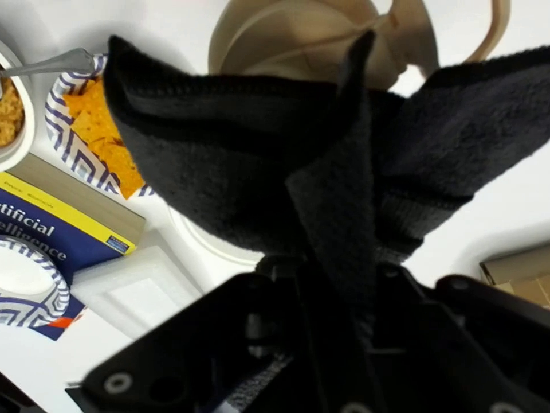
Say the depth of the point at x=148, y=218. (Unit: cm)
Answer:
51.2 cm
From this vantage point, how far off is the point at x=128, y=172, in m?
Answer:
0.435 m
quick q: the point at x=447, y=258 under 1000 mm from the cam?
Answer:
yes
